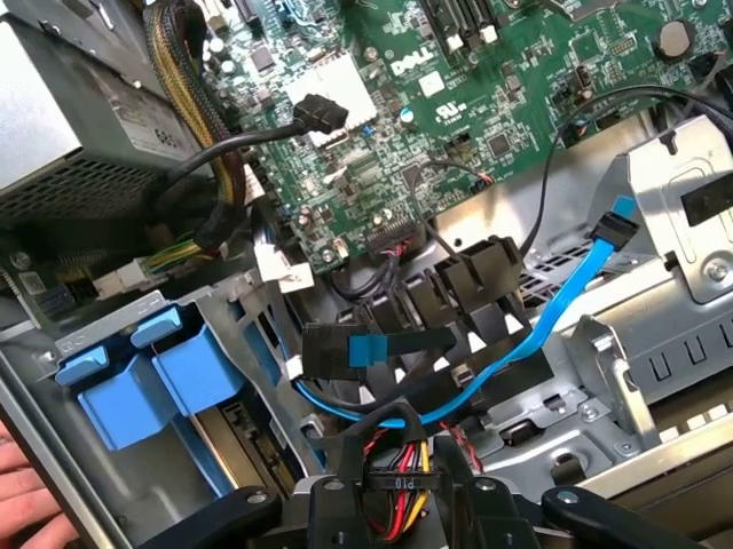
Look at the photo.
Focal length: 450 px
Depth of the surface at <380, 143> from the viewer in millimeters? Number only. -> 291
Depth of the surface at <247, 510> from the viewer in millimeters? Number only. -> 89
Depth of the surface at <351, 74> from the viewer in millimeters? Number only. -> 274
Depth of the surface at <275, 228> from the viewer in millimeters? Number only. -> 247
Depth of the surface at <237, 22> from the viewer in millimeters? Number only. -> 278
